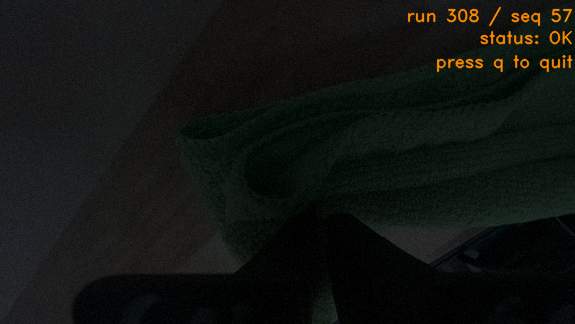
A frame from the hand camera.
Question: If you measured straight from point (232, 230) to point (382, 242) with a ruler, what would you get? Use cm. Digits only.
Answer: 4.8

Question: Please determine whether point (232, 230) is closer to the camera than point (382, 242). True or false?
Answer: false

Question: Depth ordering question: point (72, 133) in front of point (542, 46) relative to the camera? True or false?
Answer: true

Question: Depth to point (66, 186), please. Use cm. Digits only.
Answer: 8.2

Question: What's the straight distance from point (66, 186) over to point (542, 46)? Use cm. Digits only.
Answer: 15.2

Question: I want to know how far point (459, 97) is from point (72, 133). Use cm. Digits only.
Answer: 11.4

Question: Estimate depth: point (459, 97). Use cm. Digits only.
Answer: 9.5

